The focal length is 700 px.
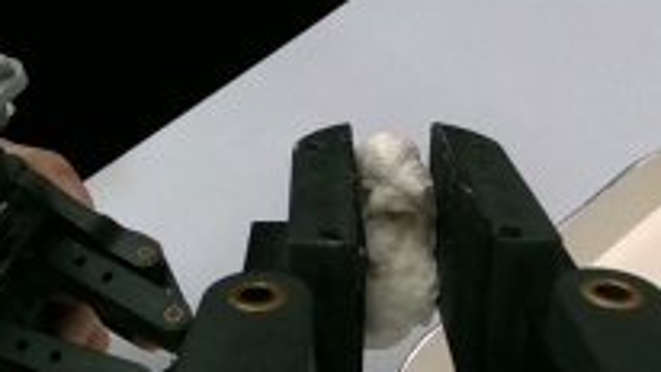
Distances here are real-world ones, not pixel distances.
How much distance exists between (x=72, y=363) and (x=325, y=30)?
0.371 metres

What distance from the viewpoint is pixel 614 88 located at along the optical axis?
312mm

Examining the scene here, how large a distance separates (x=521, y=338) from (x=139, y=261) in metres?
0.148

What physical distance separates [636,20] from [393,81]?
0.137 m

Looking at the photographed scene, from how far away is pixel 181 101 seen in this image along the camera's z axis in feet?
3.721

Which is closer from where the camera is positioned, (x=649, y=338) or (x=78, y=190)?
(x=649, y=338)

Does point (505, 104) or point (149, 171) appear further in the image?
point (149, 171)

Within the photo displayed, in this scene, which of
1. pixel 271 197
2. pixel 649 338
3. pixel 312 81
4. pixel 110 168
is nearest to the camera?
pixel 649 338

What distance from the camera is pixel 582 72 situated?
0.332 m

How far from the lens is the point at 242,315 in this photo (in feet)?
0.220

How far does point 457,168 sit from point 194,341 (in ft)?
0.142

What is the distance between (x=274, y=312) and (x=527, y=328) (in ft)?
0.097

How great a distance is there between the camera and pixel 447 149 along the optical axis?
0.097 meters

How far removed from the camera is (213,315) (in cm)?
6.7

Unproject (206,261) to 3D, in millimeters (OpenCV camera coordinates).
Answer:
(-65, 39, 371)

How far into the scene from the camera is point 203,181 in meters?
0.438

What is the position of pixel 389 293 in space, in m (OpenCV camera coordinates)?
(0.008, 0.014, 0.096)

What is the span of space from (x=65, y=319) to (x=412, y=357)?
0.112 metres

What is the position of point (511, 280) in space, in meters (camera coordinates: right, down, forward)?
(0.020, 0.010, 0.077)

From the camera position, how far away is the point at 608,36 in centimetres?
34.2

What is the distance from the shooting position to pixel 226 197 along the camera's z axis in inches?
16.15

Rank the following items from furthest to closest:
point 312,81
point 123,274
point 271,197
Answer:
point 312,81 → point 271,197 → point 123,274

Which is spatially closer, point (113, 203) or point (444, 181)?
point (444, 181)
